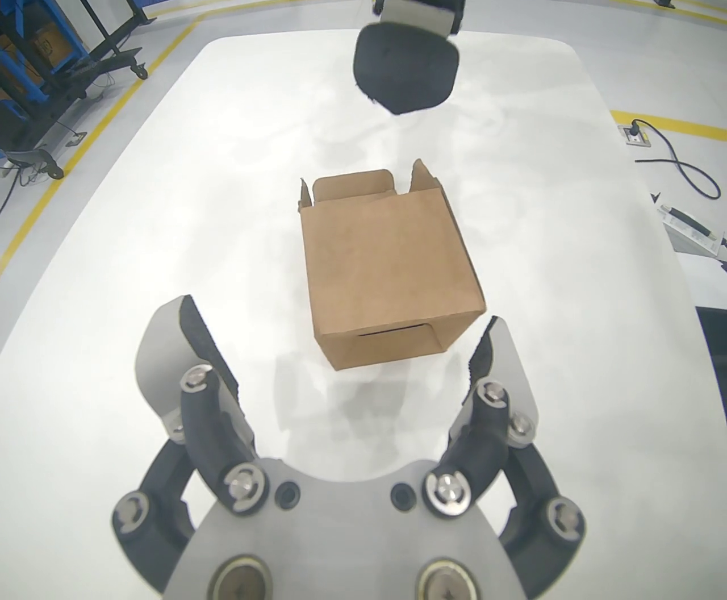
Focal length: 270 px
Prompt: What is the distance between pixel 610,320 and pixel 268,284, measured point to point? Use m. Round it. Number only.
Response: 0.27

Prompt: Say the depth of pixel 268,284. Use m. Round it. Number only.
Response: 0.23

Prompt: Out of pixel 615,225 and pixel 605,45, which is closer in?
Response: pixel 615,225

